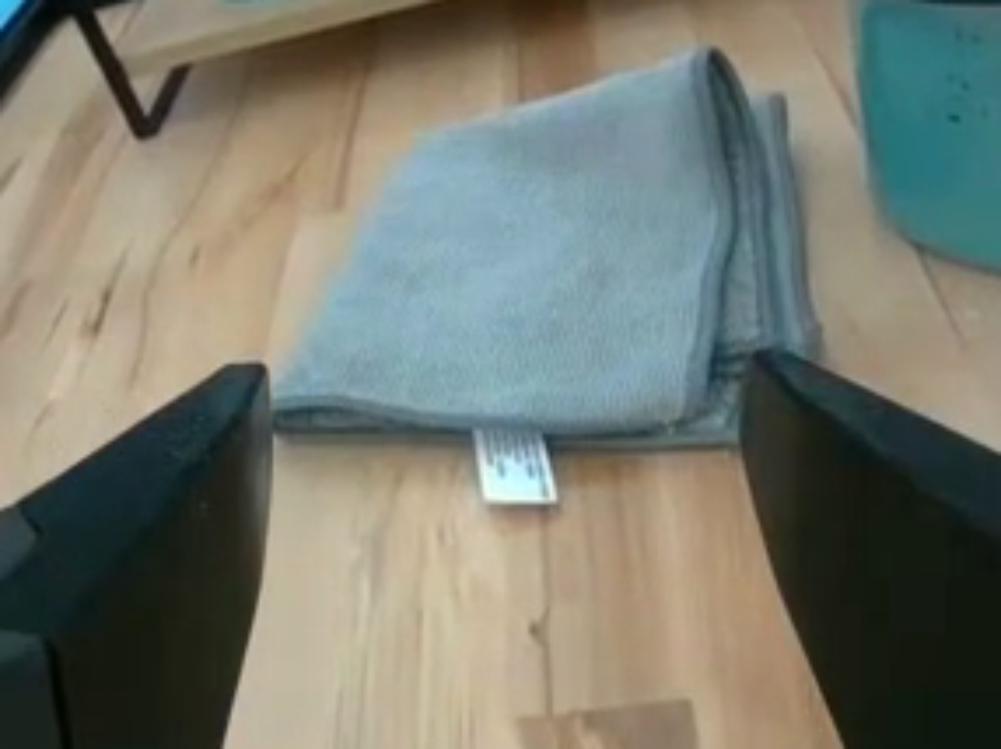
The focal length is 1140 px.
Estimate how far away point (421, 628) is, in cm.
29.2
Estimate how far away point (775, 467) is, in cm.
9.8
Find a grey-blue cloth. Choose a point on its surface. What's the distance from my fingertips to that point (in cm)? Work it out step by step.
Where the fingertips would meet: at (502, 409), depth ~ 11.0 cm
Grey-blue cloth: at (568, 285), depth ~ 36.2 cm
Forward = object depth - fingertip depth = 36.2 - 11.0 = 25.2 cm
Right of the fingertips ~ 4.5 cm
Down from the fingertips ~ 0.4 cm
Straight-line distance = sqrt(forward**2 + right**2 + down**2) = sqrt(25.2**2 + 4.5**2 + 0.4**2) = 25.6 cm
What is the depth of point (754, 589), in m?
0.272
